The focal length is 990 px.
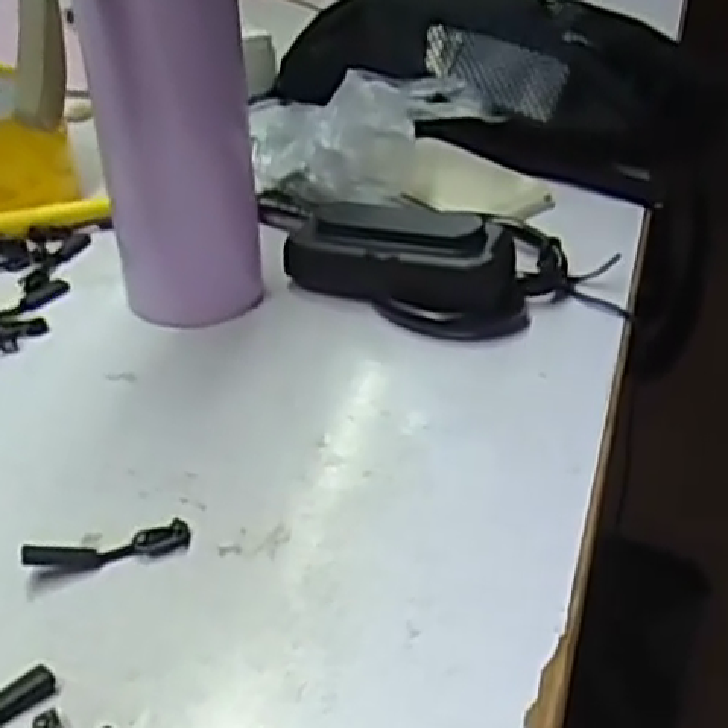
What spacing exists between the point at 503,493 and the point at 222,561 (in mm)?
109

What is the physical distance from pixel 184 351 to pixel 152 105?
4.16 inches

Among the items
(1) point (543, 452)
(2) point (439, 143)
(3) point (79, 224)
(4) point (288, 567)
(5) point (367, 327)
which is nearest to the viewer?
(4) point (288, 567)

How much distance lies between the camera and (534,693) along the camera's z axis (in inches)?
11.84

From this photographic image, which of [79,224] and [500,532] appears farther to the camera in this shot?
[79,224]

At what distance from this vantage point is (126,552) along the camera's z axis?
1.145ft

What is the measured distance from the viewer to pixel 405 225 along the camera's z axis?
1.521 feet

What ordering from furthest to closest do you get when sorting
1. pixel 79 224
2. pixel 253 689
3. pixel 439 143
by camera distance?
1. pixel 439 143
2. pixel 79 224
3. pixel 253 689

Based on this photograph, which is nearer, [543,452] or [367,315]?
[543,452]

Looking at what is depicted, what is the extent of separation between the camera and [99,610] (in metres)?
0.330

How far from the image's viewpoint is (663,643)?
641mm

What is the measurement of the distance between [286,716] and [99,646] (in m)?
0.066

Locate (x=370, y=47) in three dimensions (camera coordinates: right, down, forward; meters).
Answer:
(0.004, -0.200, 0.636)

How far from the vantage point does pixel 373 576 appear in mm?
339

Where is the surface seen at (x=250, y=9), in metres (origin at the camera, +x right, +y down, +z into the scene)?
(-0.096, -0.302, 0.867)

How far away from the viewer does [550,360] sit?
1.452 feet

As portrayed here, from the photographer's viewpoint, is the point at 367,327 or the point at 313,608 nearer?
the point at 313,608

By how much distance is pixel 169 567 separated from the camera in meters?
0.344

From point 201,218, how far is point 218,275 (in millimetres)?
27

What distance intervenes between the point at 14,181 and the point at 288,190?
14.2 centimetres

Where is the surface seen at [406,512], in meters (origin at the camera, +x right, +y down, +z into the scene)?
(0.016, 0.056, 0.367)

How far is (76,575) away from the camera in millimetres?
341

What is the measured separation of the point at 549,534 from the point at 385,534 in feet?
0.199
